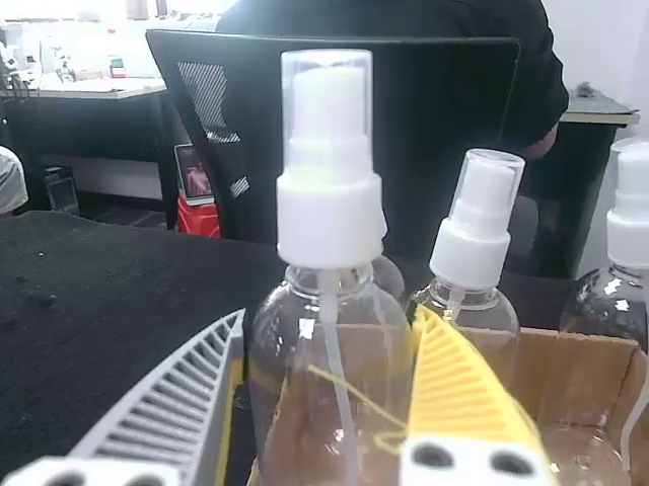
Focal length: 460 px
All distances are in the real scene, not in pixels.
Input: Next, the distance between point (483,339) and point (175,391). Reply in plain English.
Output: A string stretched from point (483,339) to point (175,391) would measure 12.4 cm.
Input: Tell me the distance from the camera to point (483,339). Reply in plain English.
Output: Point (483,339) sits 17.5 cm from the camera.
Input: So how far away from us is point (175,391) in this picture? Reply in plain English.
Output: Relative to the camera, point (175,391) sits at a depth of 9.1 cm.
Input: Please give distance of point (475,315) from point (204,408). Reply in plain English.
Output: As the crow flies, point (475,315) to point (204,408) is 11.9 cm.
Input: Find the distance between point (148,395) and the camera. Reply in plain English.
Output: In camera coordinates, point (148,395) has a depth of 8.9 cm.
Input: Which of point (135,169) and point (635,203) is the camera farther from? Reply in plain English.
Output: Between point (135,169) and point (635,203), the more distant from the lens is point (135,169).
